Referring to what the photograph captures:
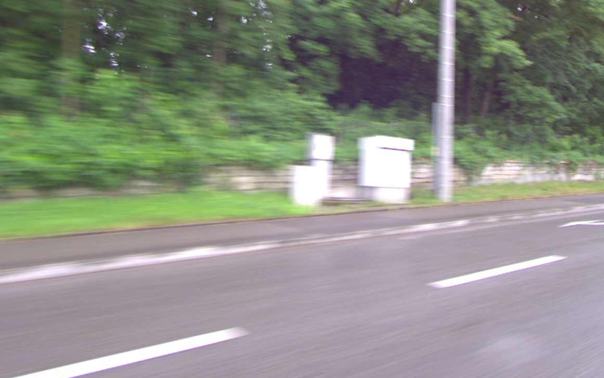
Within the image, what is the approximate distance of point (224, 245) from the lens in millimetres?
8380

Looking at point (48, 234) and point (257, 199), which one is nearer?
point (48, 234)

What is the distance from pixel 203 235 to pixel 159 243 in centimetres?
100

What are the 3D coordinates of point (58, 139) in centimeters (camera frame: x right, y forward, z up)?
(-513, 1123, 103)

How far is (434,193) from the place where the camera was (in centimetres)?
1590

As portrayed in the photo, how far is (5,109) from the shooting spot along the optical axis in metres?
12.1

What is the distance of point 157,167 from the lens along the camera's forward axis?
1209 cm

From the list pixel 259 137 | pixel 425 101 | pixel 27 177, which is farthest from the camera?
pixel 425 101

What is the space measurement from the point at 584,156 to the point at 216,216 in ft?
63.3

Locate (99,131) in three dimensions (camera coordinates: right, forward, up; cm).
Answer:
(-455, 1190, 126)

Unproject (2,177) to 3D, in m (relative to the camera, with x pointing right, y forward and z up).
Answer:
(-5.77, 10.36, 0.22)

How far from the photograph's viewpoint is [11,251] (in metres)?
7.94

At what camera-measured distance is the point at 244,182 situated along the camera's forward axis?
44.8 feet

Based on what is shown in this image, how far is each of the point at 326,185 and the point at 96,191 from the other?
18.8ft

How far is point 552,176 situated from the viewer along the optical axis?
879 inches

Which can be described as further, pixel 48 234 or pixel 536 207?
pixel 536 207

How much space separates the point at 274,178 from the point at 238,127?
2.06 metres

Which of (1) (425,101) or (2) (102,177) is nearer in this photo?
(2) (102,177)

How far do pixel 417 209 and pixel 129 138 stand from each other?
757cm

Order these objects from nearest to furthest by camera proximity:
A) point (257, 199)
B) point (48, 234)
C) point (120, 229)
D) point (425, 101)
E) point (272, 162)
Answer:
point (48, 234) → point (120, 229) → point (257, 199) → point (272, 162) → point (425, 101)

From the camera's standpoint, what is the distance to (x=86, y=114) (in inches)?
475

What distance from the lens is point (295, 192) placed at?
1342 cm

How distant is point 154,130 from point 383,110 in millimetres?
13050
